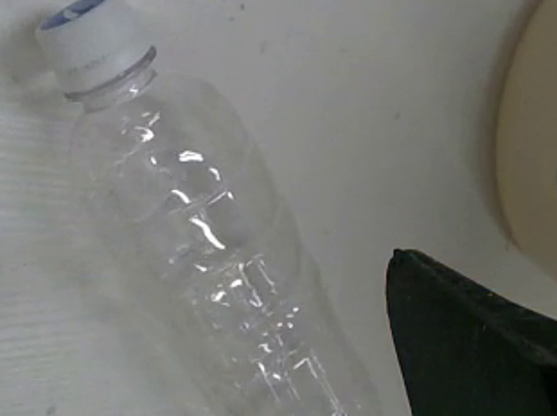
[request] Any idea how wide the white cap is?
[reply] Just about 2.9 cm.
[request] How far from the bottle at (169, 173) is the white cap at (94, 42)?
[reply] Roughly 5.5 cm.
[request] How far away from the viewer does the bottle sit?
[reply] It's roughly 24.2 cm from the lens.
[request] How much distance separates the camera from the white cap?
[reply] Roughly 20.9 cm from the viewpoint.
